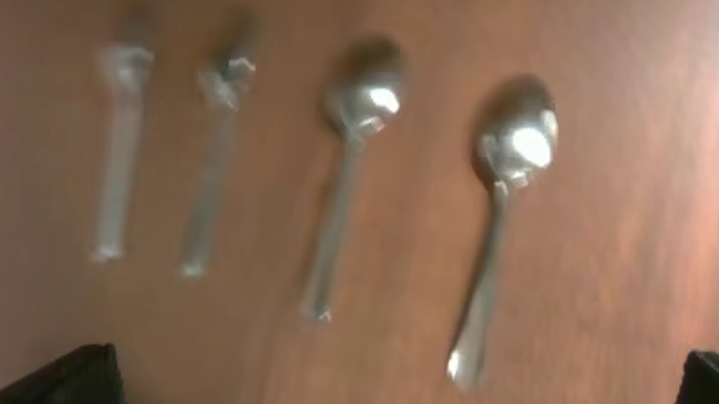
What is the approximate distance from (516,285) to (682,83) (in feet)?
0.50

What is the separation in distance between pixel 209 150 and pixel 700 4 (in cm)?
32.7

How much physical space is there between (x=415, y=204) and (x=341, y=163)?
0.185ft

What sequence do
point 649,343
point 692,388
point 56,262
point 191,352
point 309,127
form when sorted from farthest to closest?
point 56,262 → point 191,352 → point 309,127 → point 649,343 → point 692,388

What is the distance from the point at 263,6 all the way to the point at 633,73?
247mm

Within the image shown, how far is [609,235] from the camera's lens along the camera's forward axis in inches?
13.29

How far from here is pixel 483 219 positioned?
0.36 m

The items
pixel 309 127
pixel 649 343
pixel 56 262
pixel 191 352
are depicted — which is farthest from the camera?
pixel 56 262

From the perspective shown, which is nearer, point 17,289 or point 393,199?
point 393,199

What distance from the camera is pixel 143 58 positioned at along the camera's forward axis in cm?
43.2

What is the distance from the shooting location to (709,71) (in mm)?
321

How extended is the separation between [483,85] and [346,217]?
0.12 m

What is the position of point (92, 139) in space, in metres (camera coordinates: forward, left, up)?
(0.444, 0.198, 0.047)

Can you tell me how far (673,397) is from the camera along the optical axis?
12.94 inches

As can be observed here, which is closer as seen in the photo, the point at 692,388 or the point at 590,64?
the point at 692,388

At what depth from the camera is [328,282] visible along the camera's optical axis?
389 mm

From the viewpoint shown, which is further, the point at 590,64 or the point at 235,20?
the point at 235,20

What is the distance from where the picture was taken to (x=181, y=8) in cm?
42.3

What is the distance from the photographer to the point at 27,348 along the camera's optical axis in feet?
1.51

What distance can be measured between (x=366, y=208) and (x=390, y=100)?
72 mm

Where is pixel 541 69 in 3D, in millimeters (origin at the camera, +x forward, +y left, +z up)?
(348, -112, 81)

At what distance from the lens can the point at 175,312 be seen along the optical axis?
42.3 centimetres

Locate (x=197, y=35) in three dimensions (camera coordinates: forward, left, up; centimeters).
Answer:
(41.9, 11.6, 12.0)
